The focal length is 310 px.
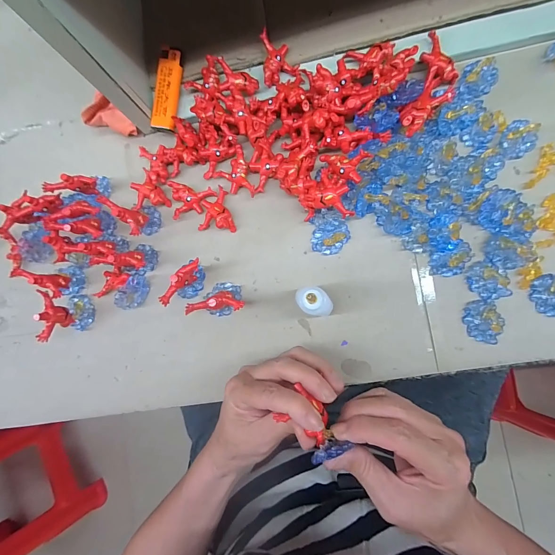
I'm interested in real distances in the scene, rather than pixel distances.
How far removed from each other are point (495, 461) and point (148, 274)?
1092 millimetres

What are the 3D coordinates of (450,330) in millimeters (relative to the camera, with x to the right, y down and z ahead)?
(157, 48, 281)

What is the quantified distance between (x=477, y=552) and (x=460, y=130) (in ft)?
1.130

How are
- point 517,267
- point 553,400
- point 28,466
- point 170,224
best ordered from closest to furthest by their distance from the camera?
point 517,267 → point 170,224 → point 553,400 → point 28,466

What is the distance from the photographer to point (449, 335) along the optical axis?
0.280 metres

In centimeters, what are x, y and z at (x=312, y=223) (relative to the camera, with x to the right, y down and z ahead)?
(3.4, -5.3, 30.2)

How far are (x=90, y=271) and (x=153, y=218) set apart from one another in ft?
0.311

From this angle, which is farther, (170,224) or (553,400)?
(553,400)

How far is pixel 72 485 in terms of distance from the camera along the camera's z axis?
983 mm

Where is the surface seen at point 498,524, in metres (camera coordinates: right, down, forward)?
(0.171, 0.191, 0.238)

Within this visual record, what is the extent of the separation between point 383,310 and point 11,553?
1150 mm

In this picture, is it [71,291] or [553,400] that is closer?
[71,291]

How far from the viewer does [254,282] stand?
31.2 cm

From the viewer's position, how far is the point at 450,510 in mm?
190

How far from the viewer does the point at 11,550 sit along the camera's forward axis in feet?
2.587

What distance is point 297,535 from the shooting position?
0.262 meters

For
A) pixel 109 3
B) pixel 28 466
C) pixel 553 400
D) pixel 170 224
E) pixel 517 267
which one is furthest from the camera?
pixel 28 466

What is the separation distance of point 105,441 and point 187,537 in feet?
3.344

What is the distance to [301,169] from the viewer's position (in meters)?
0.293

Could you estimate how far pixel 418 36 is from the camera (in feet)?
0.958

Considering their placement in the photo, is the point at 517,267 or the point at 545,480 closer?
the point at 517,267

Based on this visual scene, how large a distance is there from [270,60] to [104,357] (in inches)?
13.60

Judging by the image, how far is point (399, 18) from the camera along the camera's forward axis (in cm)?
29.0
